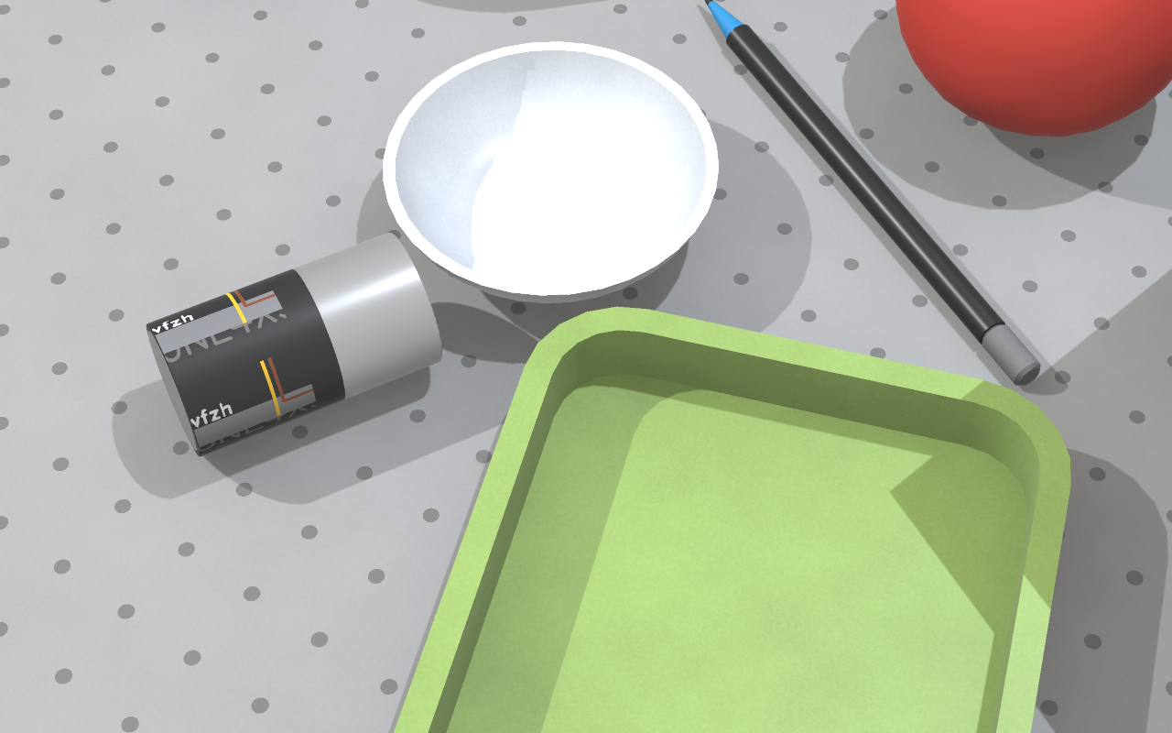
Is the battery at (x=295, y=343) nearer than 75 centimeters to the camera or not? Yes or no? yes
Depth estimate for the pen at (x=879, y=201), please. 52.5 centimeters
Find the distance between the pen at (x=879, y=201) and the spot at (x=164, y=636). 20.5 centimeters
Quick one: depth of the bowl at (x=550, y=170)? 53.6 centimeters
